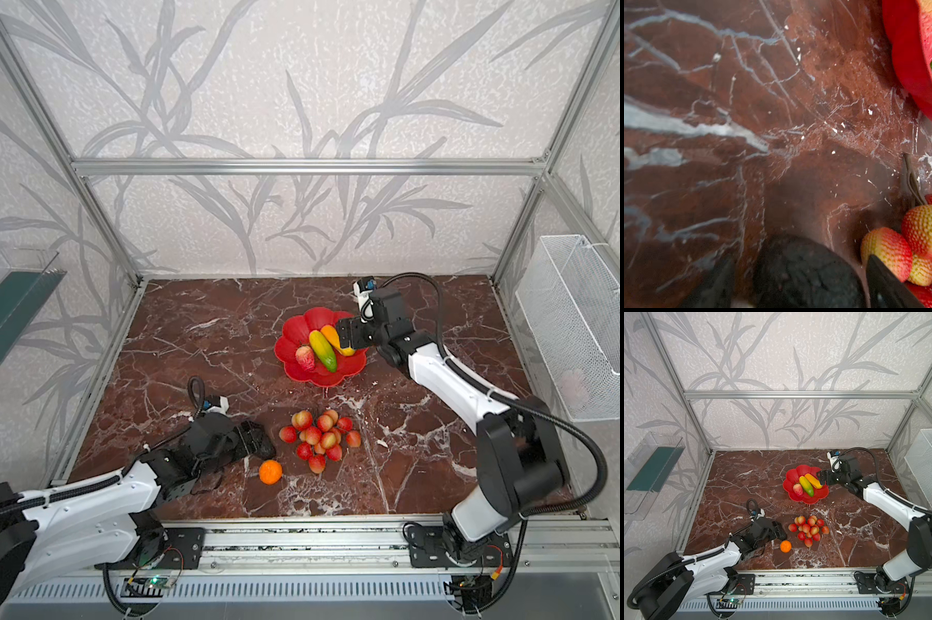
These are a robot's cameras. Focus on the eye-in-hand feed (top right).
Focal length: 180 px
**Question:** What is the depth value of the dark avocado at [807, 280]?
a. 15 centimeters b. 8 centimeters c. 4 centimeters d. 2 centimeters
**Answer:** b

